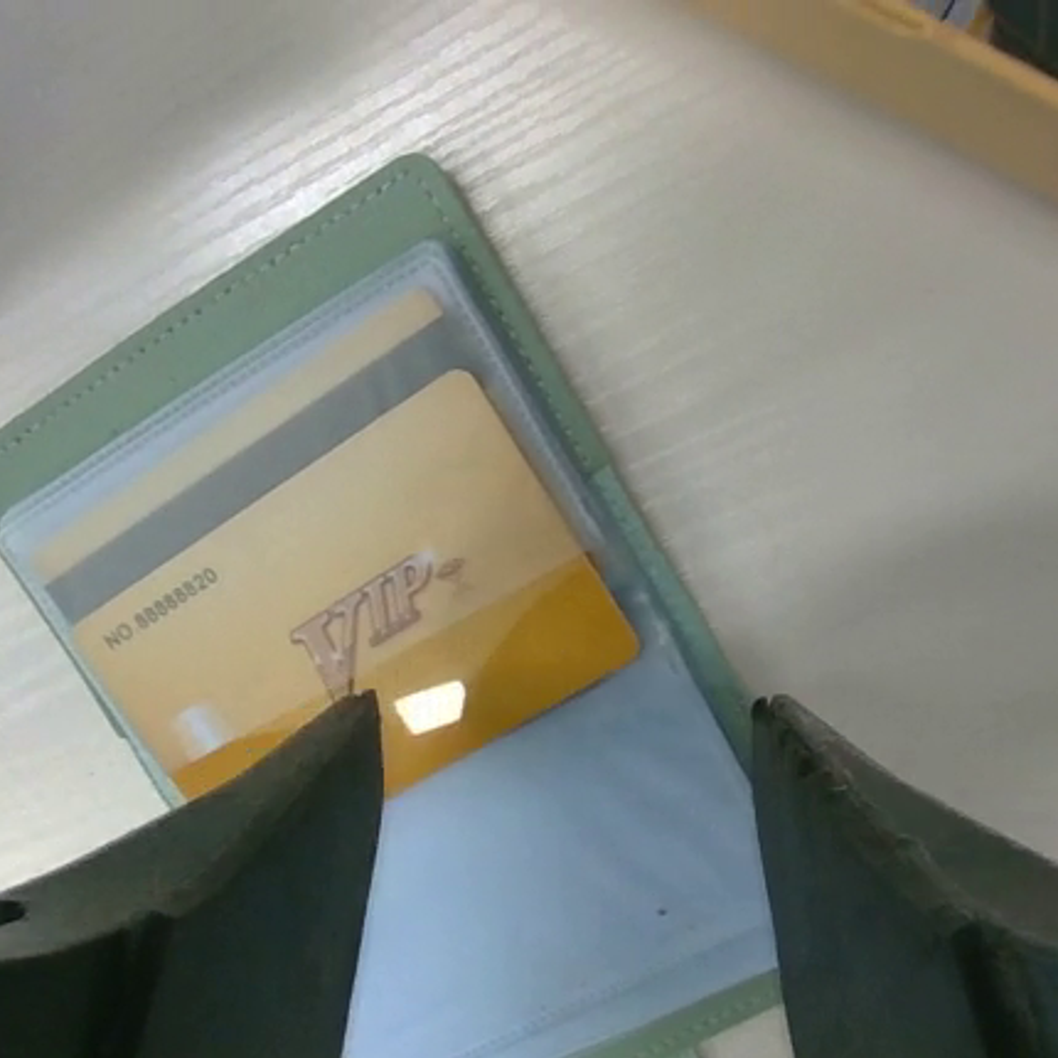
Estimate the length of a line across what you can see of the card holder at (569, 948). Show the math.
True size ≈ 16.2 cm
Opposite edges: (178, 305), (674, 1054)
Apparent size = √((674 − 178)² + (1054 − 305)²) = 898 px
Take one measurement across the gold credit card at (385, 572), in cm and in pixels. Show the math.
True size ≈ 8.5 cm
Opposite edges: (126, 716), (542, 487)
Apparent size = √((542 − 126)² + (716 − 487)²) = 475 px
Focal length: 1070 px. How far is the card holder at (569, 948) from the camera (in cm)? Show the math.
Distance from the camera = focal length × true size ÷ apparent size = 1070 × 16.2 ÷ 898 = 19.3 cm
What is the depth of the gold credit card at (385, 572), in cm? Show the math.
Distance from the camera = focal length × true size ÷ apparent size = 1070 × 8.5 ÷ 475 = 19.1 cm
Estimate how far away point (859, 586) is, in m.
0.179
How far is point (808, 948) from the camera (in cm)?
11.3
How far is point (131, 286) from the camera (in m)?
0.181
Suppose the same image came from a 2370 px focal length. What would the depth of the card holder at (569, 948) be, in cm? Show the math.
Distance from the camera = focal length × true size ÷ apparent size = 2370 × 16.2 ÷ 898 = 42.8 cm
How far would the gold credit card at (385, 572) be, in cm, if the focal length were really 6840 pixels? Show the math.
Distance from the camera = focal length × true size ÷ apparent size = 6840 × 8.5 ÷ 475 = 122.4 cm
